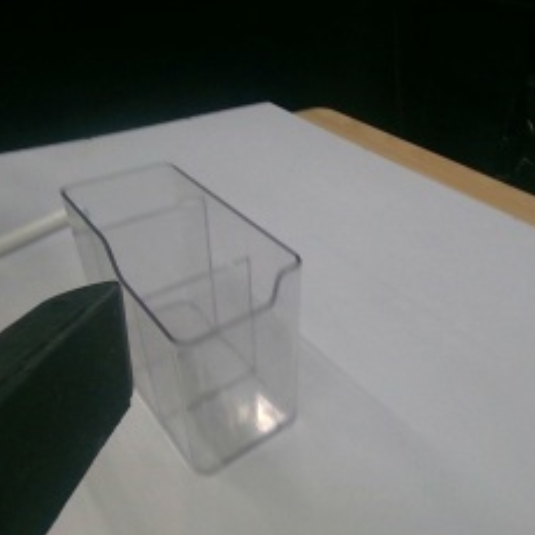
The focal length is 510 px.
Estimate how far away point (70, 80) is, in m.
0.72
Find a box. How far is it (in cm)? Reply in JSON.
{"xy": [187, 305], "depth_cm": 23.6}
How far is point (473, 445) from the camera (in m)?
0.26
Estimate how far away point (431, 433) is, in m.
0.27
